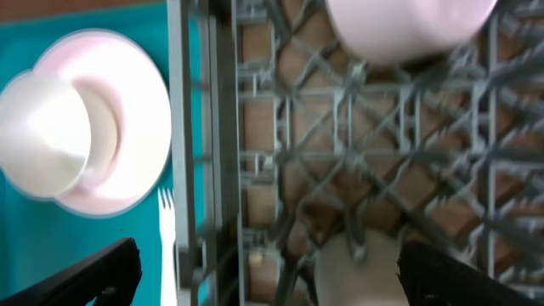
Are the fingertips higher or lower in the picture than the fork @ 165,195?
lower
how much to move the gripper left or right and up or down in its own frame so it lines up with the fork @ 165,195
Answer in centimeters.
11 centimeters to the left / 8 centimeters down
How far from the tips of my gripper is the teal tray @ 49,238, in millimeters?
355 millimeters
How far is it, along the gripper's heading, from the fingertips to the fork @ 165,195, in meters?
0.16 meters
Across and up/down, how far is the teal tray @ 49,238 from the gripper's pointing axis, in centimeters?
26 centimeters to the left / 16 centimeters down
